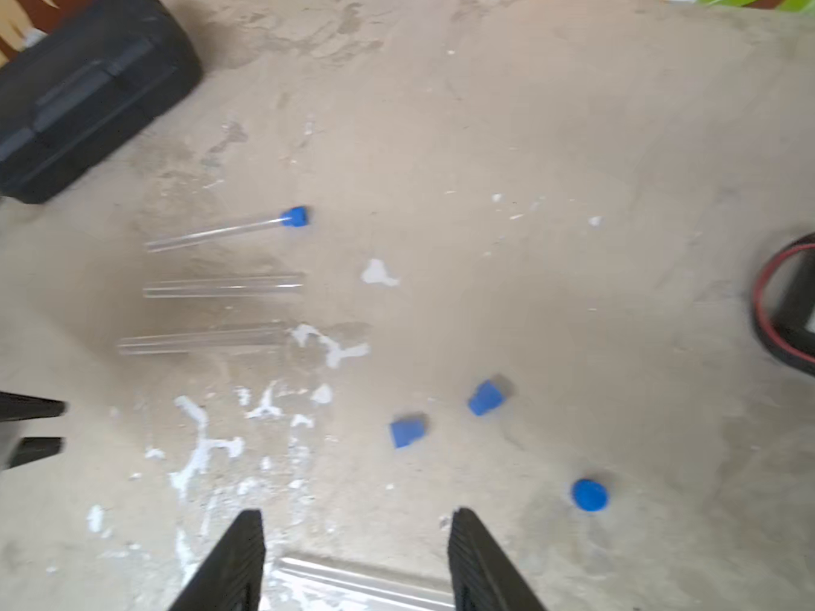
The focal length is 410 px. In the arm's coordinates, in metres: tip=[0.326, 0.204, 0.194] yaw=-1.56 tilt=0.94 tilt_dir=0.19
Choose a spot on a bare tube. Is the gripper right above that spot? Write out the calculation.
Bare tube: pixel (366, 588)
Spot straight below the gripper: (421, 522)
Gap right in the picture ≈ -0.036 m
Gap up in the picture ≈ -0.035 m
Picture right, in the arm's axes = (cos(yaw), sin(yaw)) = (cos(-1.56), sin(-1.56)) = (0.011, -1.000)
Picture up, in the arm's axes = (-sin(yaw), cos(yaw)) = (1.000, 0.011)
Move = gap right * picture right + gap up * picture up = -0.036 * (0.011, -1.000) + (-0.035) * (1.000, 0.011) = (-0.035, 0.036) m
Target = tip + move = (0.326, 0.204) + (-0.035, 0.036) = (0.291, 0.240) m
Length of the move = sqrt((-0.035)^2 + 0.036^2) = 0.050 m
Lined up (within 0.02 m)? 0.050 >= 0.02, so no
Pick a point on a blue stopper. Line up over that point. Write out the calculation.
Blue stopper: pixel (296, 217)
Spot straight below the gripper: (421, 522)
Gap right in the picture ≈ -0.091 m
Gap up in the picture ≈ 0.217 m
Picture right, in the arm's axes = (cos(yaw), sin(yaw)) = (cos(-1.56), sin(-1.56)) = (0.011, -1.000)
Picture up, in the arm's axes = (-sin(yaw), cos(yaw)) = (1.000, 0.011)
Move = gap right * picture right + gap up * picture up = -0.091 * (0.011, -1.000) + 0.217 * (1.000, 0.011) = (0.216, 0.093) m
Target = tip + move = (0.326, 0.204) + (0.216, 0.093) = (0.542, 0.297) m
Length of the move = sqrt(0.216^2 + 0.093^2) = 0.235 m
Lined up before the move (within 0.02 m)? 0.235 >= 0.02, so no
